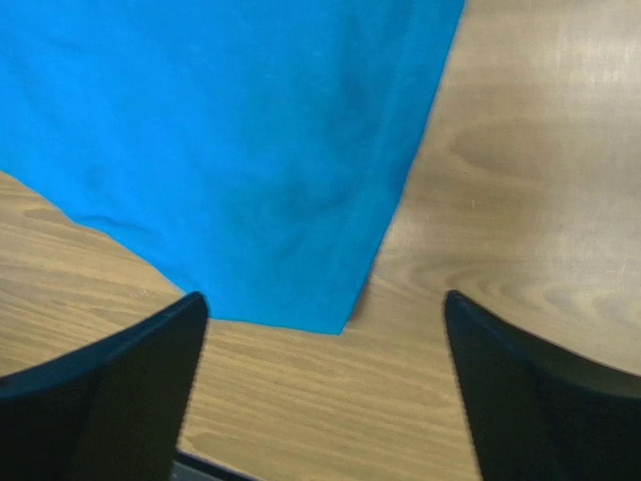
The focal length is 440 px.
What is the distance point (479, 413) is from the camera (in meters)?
0.11

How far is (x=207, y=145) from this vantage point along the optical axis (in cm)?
25.5

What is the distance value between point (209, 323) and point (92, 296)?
10.8cm

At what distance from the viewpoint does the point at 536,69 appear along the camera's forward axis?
0.593 feet

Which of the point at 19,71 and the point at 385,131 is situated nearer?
the point at 385,131

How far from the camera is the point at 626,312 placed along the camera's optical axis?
0.637 feet

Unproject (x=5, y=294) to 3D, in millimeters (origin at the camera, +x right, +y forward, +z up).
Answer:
(-270, 382, -46)

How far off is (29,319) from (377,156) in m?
0.34

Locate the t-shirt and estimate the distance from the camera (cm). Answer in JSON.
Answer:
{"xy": [212, 151], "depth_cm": 25.5}

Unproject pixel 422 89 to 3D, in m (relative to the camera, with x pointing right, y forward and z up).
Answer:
(0.047, 0.201, 0.070)

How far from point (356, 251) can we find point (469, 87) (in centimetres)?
10.0

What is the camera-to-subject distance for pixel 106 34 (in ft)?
0.85

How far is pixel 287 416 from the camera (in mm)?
297

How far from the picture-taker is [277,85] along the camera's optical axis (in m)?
0.23

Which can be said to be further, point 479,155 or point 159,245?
point 159,245

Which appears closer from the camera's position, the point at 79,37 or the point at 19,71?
the point at 79,37

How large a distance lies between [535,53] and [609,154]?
0.175 feet

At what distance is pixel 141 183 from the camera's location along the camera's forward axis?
282 millimetres
